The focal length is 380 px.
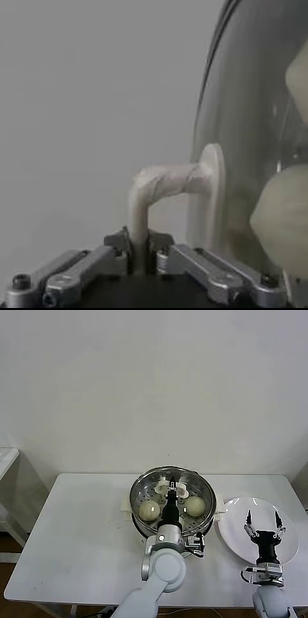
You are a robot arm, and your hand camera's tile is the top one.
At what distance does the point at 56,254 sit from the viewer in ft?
1.572

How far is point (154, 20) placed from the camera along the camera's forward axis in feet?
1.625

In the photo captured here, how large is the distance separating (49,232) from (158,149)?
7.00 inches

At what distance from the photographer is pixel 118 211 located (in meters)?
0.493

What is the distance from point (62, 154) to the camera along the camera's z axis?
1.579 feet

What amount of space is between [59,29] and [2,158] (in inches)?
7.24

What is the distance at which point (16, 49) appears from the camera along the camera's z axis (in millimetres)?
472

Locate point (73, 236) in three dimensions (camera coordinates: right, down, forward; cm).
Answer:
(-10.6, 10.8, 48.4)

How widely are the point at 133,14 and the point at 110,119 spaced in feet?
0.464

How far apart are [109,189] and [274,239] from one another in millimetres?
274

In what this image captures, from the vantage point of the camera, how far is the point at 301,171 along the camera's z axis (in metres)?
0.269

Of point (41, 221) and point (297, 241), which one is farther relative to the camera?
point (41, 221)

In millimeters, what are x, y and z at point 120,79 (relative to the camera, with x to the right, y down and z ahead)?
(-45, -98, 491)

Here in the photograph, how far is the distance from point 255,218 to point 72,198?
275 mm

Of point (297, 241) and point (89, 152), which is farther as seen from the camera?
point (89, 152)

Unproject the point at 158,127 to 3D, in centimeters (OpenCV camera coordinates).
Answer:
(0.4, -3.5, 50.0)

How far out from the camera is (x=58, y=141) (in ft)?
1.576

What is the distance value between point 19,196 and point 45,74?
0.532 feet

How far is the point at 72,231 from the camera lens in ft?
1.585

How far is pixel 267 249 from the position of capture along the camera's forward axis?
266 mm

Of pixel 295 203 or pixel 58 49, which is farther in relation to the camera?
pixel 58 49
